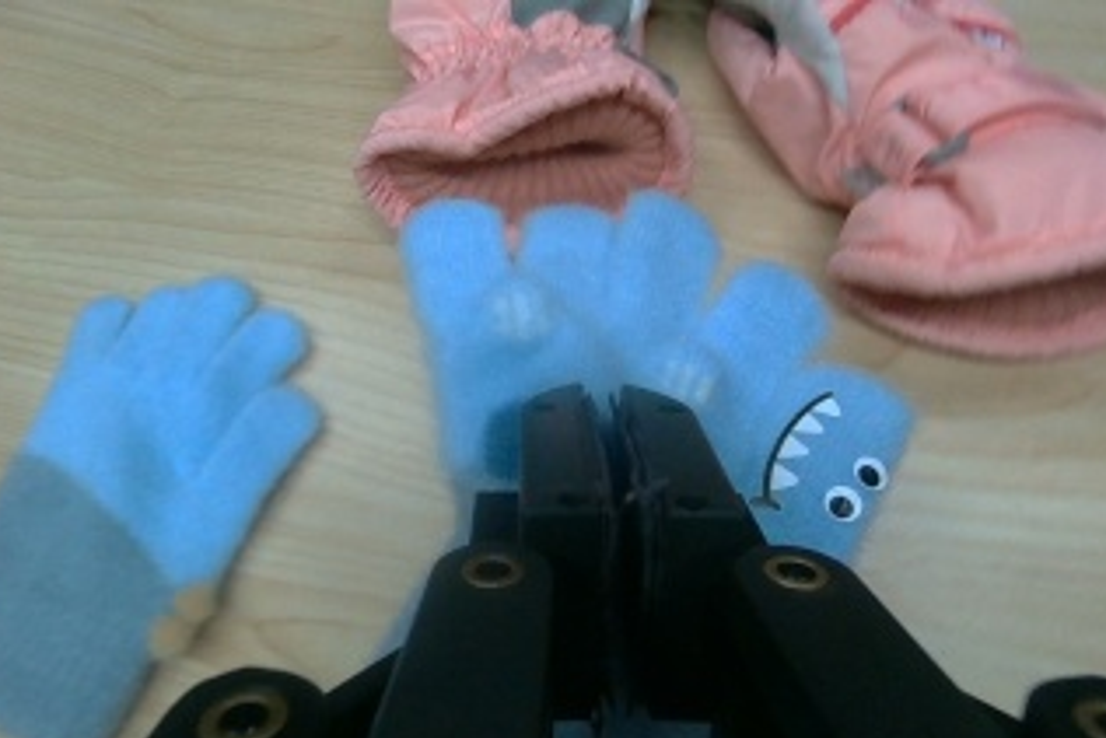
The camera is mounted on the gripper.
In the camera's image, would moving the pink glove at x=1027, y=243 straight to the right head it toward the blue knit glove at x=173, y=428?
no
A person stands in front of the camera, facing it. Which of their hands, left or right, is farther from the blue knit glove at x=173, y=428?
left
